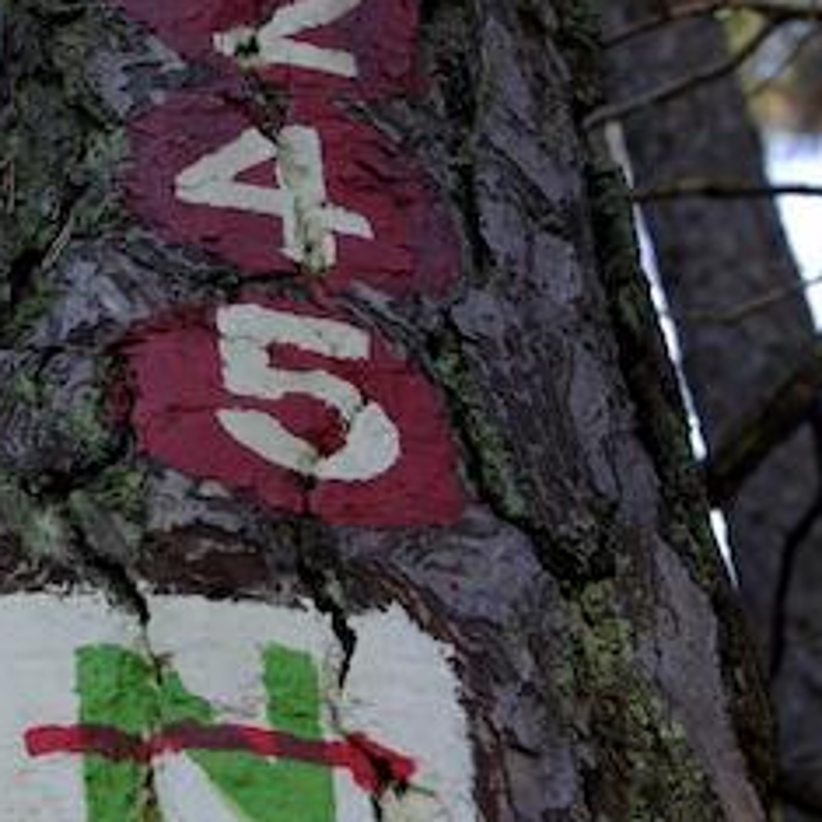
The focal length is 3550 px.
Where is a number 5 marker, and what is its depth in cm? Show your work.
Position in the image: (295, 414)
Edges: (124, 351), (456, 473)
Size in the image = sqrt((456 - 124)**2 + (473 - 351)**2) = 354 px
Physical size ~ 8.7 cm
Depth = focal length * physical size / size in the image = 3550 * 8.7 / 354 = 87.2 cm
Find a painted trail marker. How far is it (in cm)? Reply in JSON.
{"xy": [197, 753], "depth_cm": 81.1}
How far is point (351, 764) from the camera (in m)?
0.817
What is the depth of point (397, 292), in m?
0.910
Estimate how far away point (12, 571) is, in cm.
84.3
